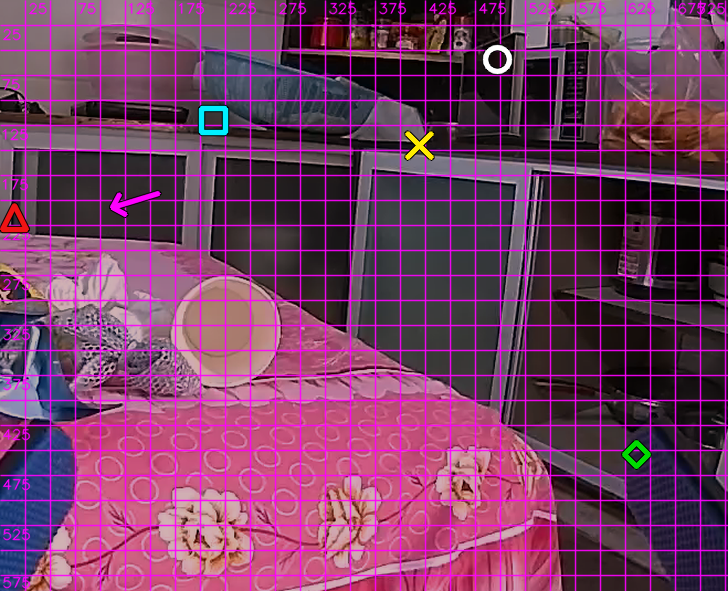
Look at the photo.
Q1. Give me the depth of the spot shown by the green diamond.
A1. Approximately 0.11m.

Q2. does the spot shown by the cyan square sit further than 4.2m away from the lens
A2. No.

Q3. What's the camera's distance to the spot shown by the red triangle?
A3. Approximately 1.39m.

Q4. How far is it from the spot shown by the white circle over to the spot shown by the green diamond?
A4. Approximately 1.60m.

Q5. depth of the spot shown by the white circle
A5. Approximately 1.57m.

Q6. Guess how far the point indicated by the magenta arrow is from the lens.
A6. Approximately 1.52m.

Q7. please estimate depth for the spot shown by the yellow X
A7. Approximately 1.63m.

